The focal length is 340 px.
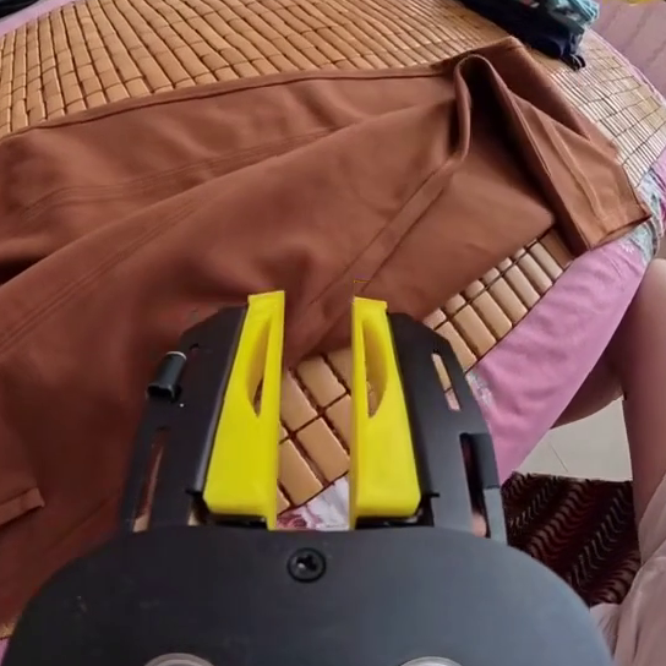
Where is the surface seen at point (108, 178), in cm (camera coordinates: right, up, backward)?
(-18.2, 12.1, -22.3)

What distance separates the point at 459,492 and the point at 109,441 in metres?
0.18

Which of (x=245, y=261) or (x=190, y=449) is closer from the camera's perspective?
(x=190, y=449)

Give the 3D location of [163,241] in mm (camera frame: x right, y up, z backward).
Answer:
(-97, 51, -177)

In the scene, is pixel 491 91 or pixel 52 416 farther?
pixel 491 91

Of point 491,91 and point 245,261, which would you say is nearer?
point 245,261

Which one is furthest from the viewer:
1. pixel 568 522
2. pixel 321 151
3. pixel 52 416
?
pixel 568 522

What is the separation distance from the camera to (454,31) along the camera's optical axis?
0.40 m

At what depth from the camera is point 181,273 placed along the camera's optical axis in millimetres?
180

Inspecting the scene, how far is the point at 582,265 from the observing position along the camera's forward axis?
0.29 metres

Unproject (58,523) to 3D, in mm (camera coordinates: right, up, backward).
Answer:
(-162, -121, -150)

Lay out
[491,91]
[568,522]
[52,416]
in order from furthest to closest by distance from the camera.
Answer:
[568,522] → [491,91] → [52,416]

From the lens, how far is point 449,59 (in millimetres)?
334

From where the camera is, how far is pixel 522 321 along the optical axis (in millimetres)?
256

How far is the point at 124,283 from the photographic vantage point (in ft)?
0.55

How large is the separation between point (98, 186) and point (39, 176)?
0.06 metres

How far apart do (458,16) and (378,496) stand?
0.72m

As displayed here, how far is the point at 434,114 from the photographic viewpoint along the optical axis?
280mm

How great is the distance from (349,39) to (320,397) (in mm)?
432

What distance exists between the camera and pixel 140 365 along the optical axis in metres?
0.17

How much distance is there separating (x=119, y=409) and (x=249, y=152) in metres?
0.22

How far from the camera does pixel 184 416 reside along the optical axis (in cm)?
7.7

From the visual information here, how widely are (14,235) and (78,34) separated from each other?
369mm
